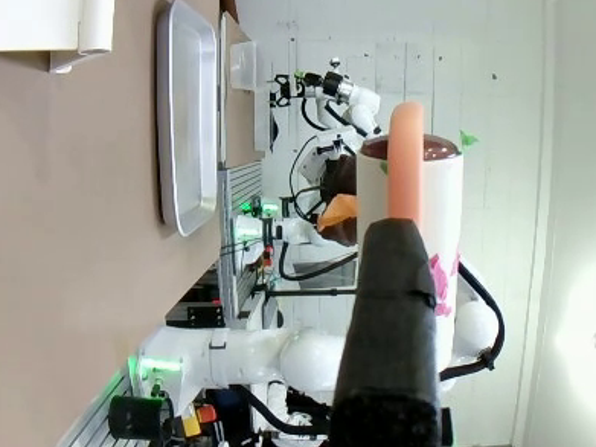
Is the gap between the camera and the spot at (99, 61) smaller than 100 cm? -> Yes
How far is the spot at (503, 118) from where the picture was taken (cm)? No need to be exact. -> Approx. 369 cm
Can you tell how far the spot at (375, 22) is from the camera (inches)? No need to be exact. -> Approx. 145 in
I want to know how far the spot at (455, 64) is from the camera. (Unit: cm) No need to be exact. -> Approx. 368 cm
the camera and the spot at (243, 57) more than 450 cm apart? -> No
